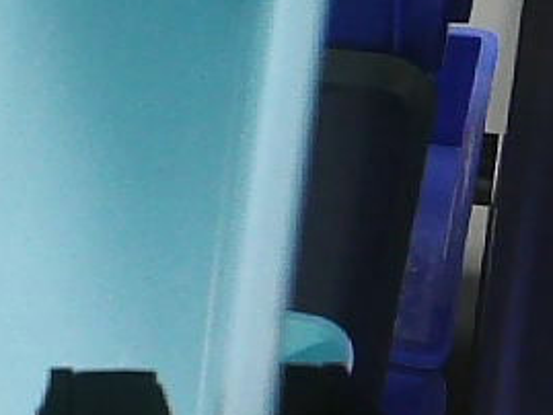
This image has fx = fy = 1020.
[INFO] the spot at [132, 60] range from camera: 198 millimeters
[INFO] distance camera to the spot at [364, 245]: 465 millimeters
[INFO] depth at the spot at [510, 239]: 467 millimeters
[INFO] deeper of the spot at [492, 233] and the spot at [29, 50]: The spot at [492, 233]
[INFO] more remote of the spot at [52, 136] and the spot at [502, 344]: The spot at [502, 344]
